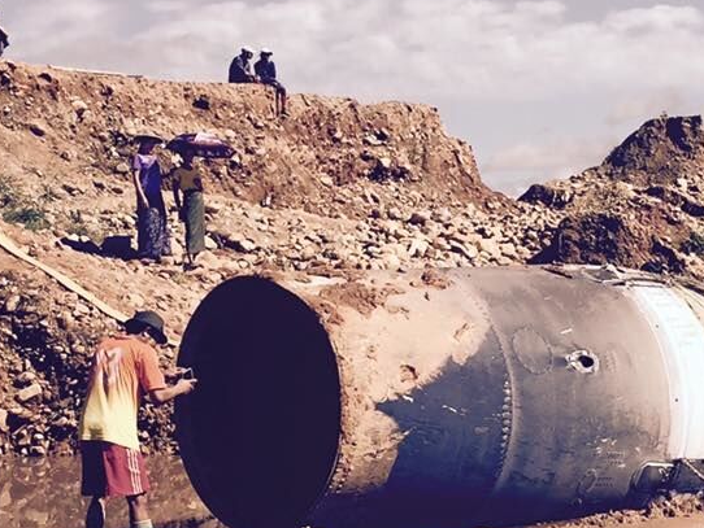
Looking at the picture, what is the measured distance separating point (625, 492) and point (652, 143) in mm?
19119

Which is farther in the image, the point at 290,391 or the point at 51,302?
the point at 51,302

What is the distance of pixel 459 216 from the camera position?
2052 centimetres

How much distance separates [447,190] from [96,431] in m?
16.3

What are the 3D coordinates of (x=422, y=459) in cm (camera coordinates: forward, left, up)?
(634, -37, -101)

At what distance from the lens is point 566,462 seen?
672 cm

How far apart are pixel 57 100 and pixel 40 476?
947 cm

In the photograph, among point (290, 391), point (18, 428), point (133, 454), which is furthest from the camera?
point (18, 428)

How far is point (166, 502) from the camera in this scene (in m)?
8.71

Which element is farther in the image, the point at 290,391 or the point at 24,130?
the point at 24,130

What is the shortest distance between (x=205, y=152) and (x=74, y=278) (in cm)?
381

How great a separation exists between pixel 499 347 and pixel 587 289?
3.04 feet

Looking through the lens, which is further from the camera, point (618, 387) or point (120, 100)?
point (120, 100)

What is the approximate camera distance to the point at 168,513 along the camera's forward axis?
8411 mm

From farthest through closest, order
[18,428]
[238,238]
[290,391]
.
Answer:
[238,238] > [18,428] > [290,391]

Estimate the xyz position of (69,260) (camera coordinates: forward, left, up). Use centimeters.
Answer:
(1295, 295, 4)

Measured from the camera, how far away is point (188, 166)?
1455 cm

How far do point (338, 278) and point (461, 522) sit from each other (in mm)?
1514

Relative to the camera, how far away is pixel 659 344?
7090 millimetres

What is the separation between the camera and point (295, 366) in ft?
25.6

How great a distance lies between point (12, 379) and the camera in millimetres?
10719

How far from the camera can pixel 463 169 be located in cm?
2295

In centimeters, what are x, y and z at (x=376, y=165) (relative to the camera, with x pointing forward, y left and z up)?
(2137, -42, 171)
